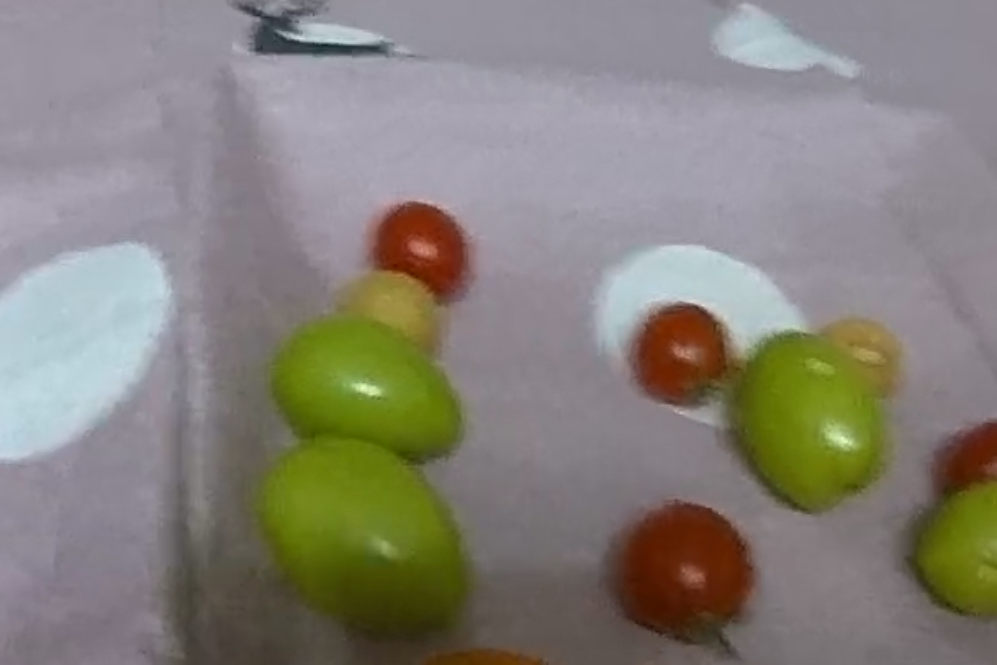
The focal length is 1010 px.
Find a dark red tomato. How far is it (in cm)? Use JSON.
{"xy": [418, 239], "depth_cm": 27.6}
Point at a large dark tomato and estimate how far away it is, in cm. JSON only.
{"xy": [681, 565], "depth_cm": 21.6}
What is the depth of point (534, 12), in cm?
42.1
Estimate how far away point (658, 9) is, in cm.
43.7
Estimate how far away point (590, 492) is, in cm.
25.5
